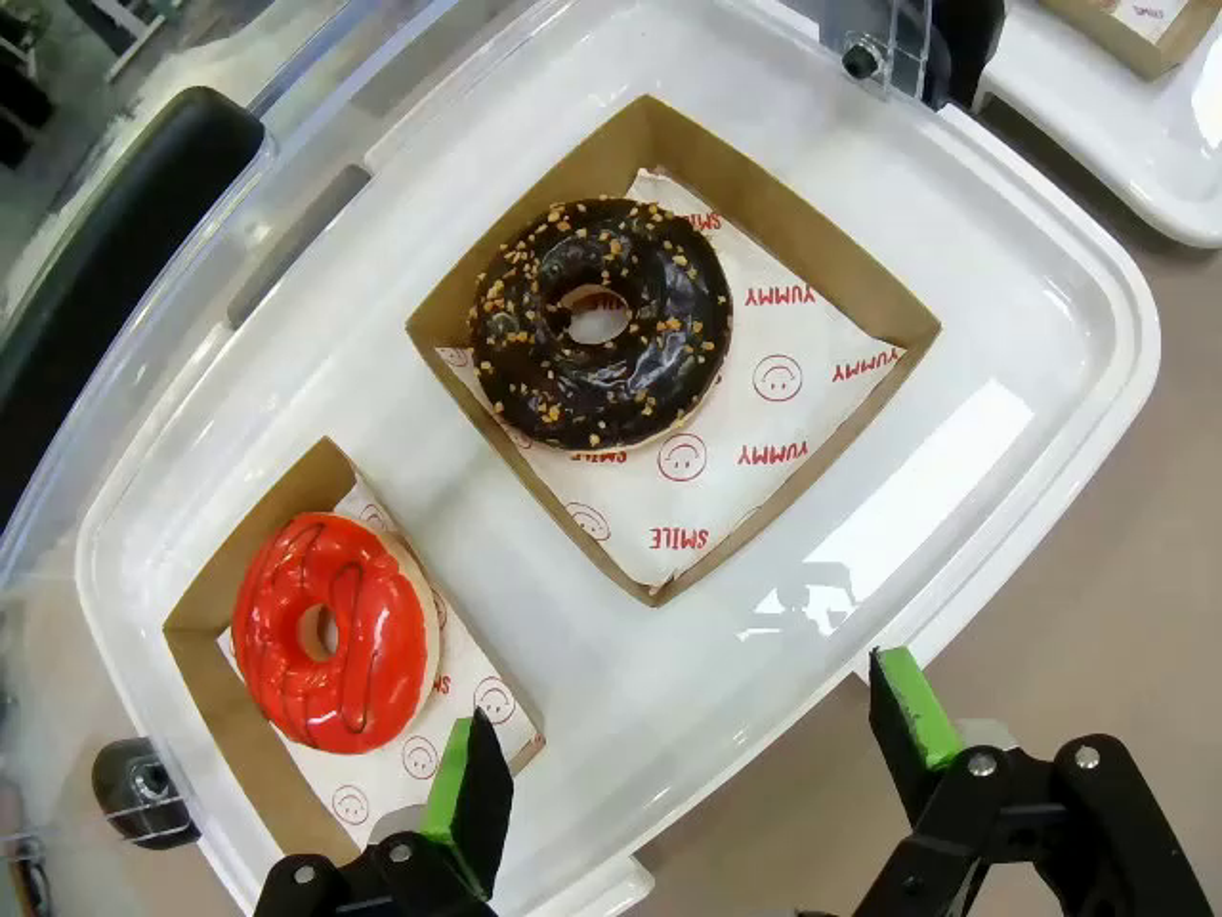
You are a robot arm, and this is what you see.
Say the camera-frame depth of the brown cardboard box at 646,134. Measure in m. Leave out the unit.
0.246
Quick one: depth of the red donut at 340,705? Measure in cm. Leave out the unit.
22.9
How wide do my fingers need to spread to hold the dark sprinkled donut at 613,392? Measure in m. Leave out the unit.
0.089
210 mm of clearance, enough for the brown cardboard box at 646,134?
Yes.
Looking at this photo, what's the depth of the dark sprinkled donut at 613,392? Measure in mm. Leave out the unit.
220
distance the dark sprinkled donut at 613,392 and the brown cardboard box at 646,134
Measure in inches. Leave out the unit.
4.3
